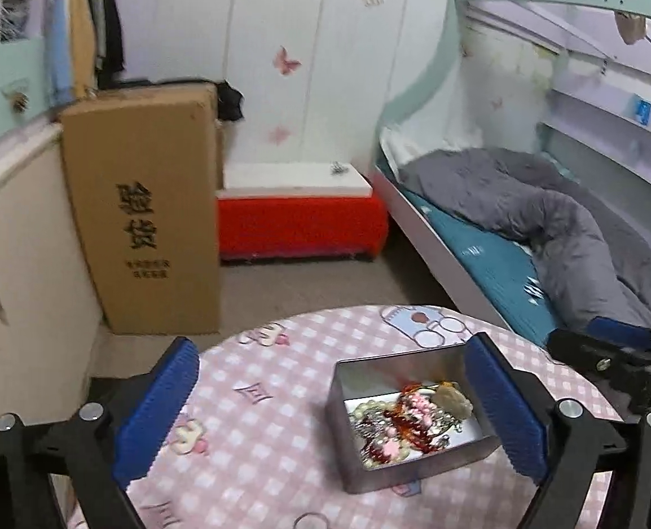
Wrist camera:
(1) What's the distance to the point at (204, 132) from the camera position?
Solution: 825 mm
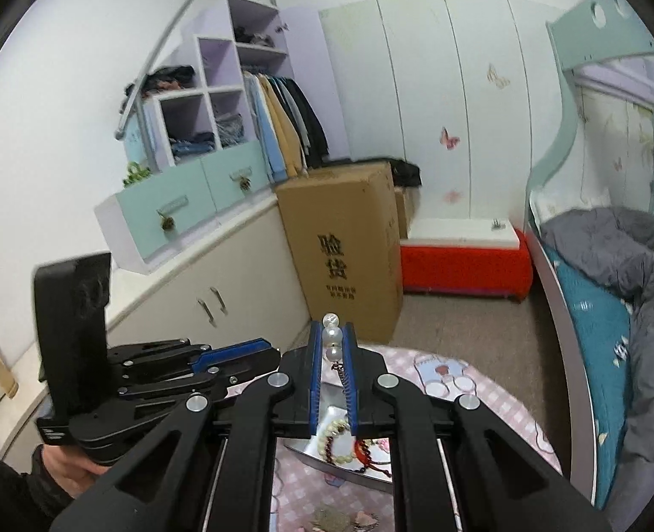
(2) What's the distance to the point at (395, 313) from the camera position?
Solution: 1325 mm
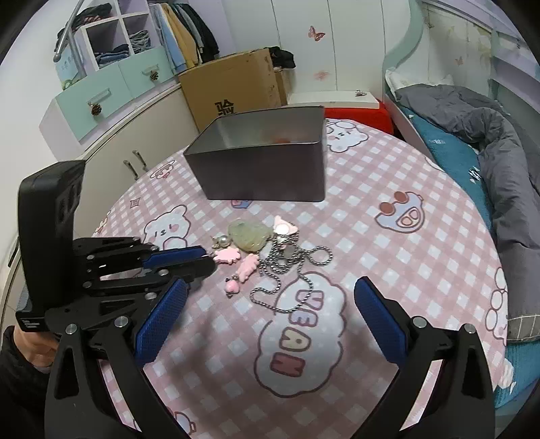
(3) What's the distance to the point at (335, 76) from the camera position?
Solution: 1266 mm
